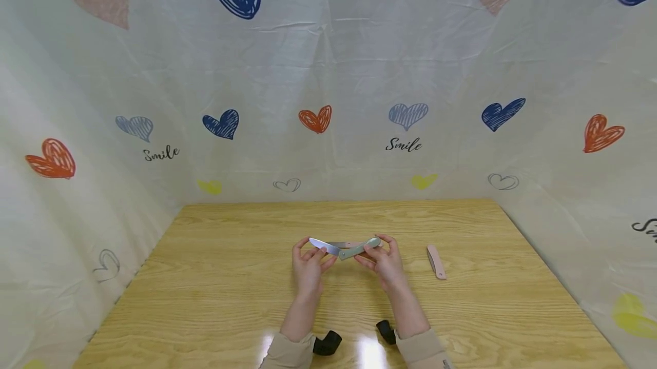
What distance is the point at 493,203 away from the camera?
0.782 m

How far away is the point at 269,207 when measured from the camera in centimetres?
76.8

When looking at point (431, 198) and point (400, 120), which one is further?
point (431, 198)

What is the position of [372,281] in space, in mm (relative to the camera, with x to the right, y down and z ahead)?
(100, 256, 566)

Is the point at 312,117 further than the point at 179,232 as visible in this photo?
No

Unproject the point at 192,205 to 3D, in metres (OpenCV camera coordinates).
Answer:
(-0.455, 0.075, 0.781)

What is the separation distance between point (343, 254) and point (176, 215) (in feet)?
1.841

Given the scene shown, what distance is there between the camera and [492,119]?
0.550 metres

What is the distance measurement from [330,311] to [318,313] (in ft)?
0.088

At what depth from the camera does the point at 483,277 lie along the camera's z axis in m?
0.571

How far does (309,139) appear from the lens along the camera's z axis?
0.572m

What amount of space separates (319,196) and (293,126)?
0.292 m

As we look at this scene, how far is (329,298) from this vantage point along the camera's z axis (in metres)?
0.537

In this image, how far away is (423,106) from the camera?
0.515 meters

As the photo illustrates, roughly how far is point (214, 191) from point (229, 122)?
30.4 cm

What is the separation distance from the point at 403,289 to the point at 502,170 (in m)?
0.504

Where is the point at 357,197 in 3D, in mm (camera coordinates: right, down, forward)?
(86, 48, 774)

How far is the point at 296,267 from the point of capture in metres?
0.478

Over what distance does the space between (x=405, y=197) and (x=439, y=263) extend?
0.260 meters

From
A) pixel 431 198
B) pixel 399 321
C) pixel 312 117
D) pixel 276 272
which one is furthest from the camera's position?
pixel 431 198

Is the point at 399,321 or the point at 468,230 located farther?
the point at 468,230

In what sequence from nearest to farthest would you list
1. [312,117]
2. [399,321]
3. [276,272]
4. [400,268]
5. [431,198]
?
1. [399,321]
2. [400,268]
3. [312,117]
4. [276,272]
5. [431,198]

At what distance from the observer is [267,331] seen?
0.480 m
